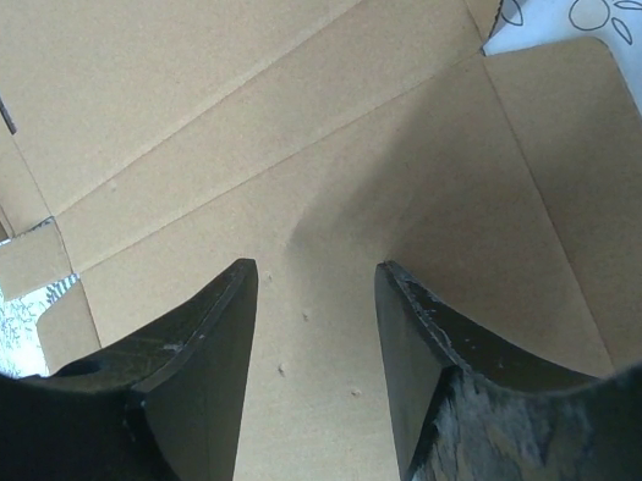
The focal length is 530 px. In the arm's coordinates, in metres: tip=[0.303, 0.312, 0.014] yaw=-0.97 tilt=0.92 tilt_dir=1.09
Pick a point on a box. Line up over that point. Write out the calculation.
Box: at (236, 99)
Going straight down, the gripper lands at: (340, 265)
Offset right in the picture ≈ -0.037 m
Offset up in the picture ≈ 0.052 m
Picture right, in the arm's axes = (cos(yaw), sin(yaw)) = (cos(-0.97), sin(-0.97)) = (0.565, -0.825)
Picture up, in the arm's axes = (-sin(yaw), cos(yaw)) = (0.825, 0.565)
Move = offset right × picture right + offset up × picture up = -0.037 × (0.565, -0.825) + 0.052 × (0.825, 0.565) = (0.022, 0.060) m
Target = tip + move = (0.303, 0.312) + (0.022, 0.060) = (0.325, 0.372) m
Length of the move = √(0.022² + 0.060²) = 0.064 m
Lined up to begin with (within 0.02 m)? 0.064 ≥ 0.02, so no
